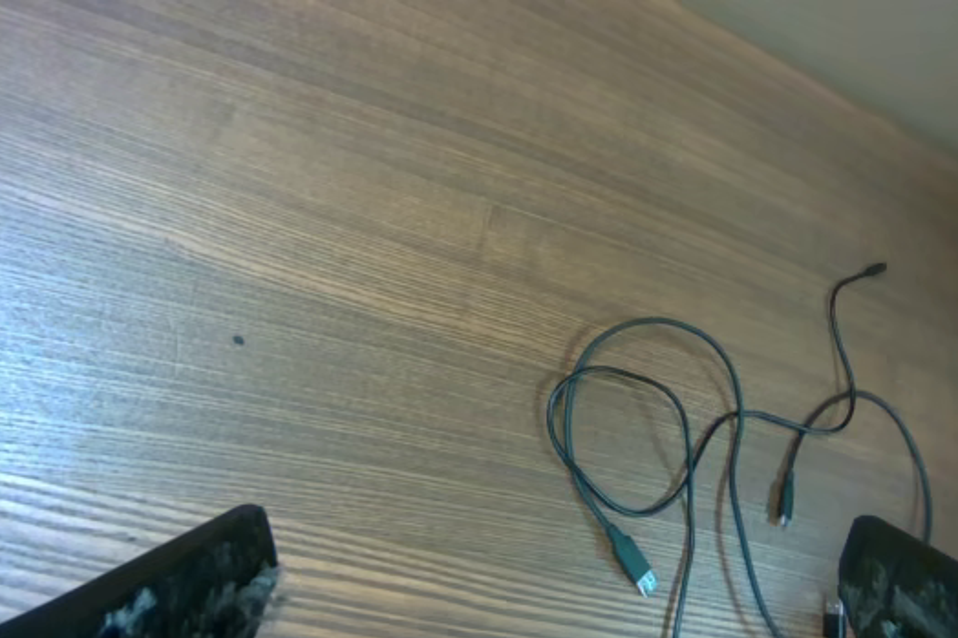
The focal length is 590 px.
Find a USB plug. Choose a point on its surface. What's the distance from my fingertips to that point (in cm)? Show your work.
Where the fingertips would meet: pixel (560, 540), depth ≈ 9.5 cm
USB plug: pixel (631, 560), depth ≈ 36.2 cm
Ahead = object depth - fingertip depth = 36.2 - 9.5 = 26.7 cm
Right of the fingertips ≈ 4.1 cm
Down from the fingertips ≈ 10.7 cm
Distance = √(ahead² + right² + down²) = √(26.7² + 4.1² + 10.7²) = 29.1 cm
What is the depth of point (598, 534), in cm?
36.4
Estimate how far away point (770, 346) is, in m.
0.470
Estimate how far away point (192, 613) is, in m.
0.075
